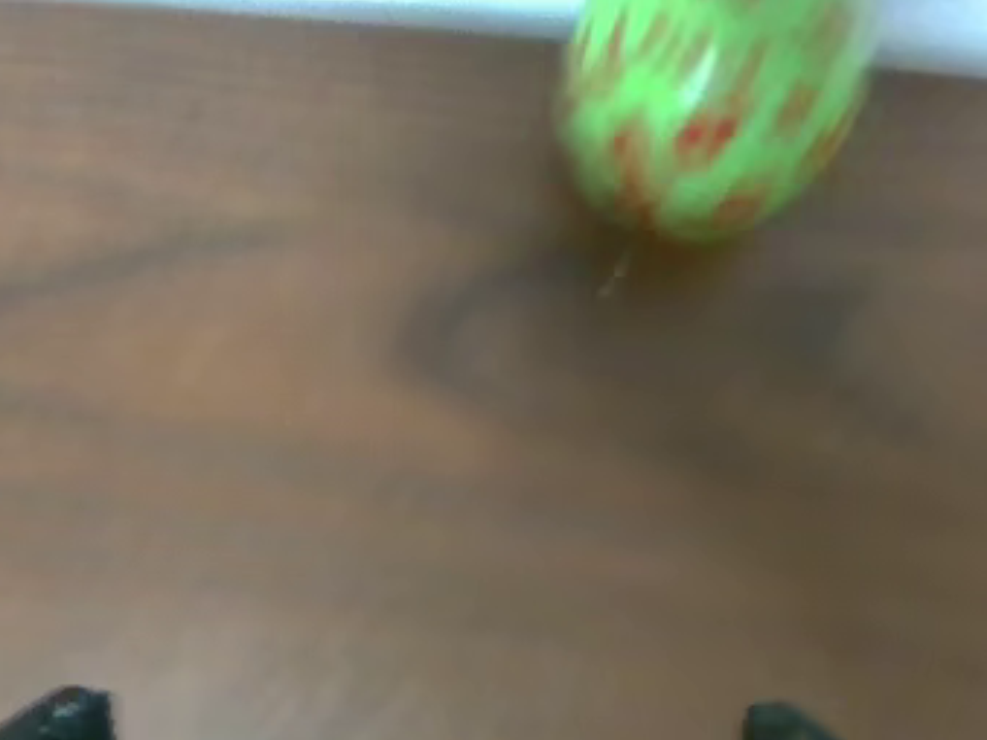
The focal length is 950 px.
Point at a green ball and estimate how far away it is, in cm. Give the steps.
Pixel: (714, 62)
Edges: (580, 17), (845, 131)
Size in pixels = sqrt((845 - 580)**2 + (131 - 17)**2) = 288 px
Real size ~ 6.1 cm
Distance = focal length * real size / size in pixels = 950 * 6.1 / 288 = 20.1 cm
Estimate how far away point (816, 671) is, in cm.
23.0
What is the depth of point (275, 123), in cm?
26.0
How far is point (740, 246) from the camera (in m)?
0.25
